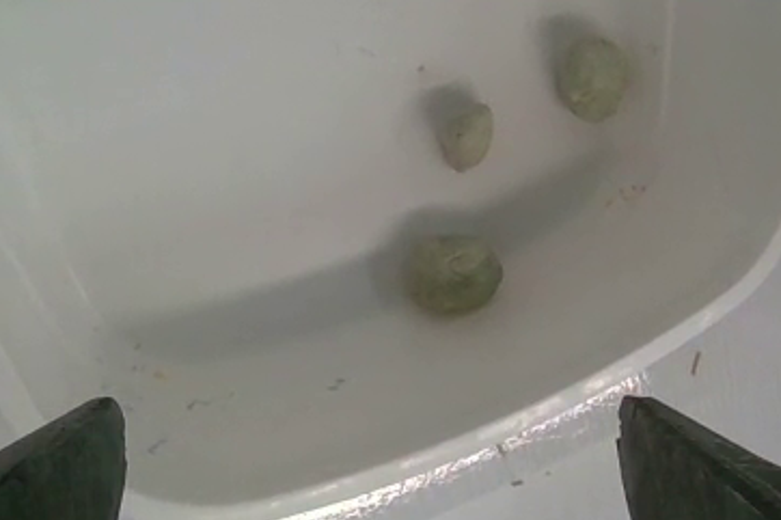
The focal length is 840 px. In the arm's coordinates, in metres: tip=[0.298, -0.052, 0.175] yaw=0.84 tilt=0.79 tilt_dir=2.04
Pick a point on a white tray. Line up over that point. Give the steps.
White tray: at (143, 119)
Spot straight below the gripper: (219, 303)
Error right in the image ≈ -0.023 m
Error up in the image ≈ 0.064 m
Image right, in the arm's axes = (cos(yaw), sin(yaw)) = (cos(0.84), sin(0.84)) = (0.667, 0.745)
Image up, in the arm's axes = (-sin(yaw), cos(yaw)) = (-0.745, 0.667)
Move = error right × image right + error up × image up = -0.023 × (0.667, 0.745) + 0.064 × (-0.745, 0.667) = (-0.063, 0.026) m
Target = tip + move = (0.298, -0.052) + (-0.063, 0.026) = (0.235, -0.026) m
Length of the move = √((-0.063)² + 0.026²) = 0.068 m
Lined up before moving (within 0.02 m)? 0.068 ≥ 0.02, so no
